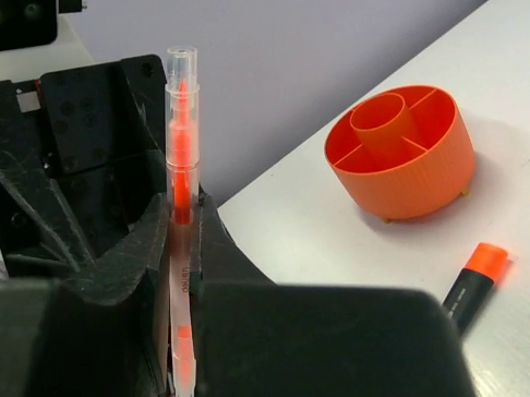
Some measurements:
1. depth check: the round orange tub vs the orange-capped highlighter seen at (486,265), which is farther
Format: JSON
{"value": "round orange tub"}
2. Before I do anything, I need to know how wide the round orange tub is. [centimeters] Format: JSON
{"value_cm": 13.9}
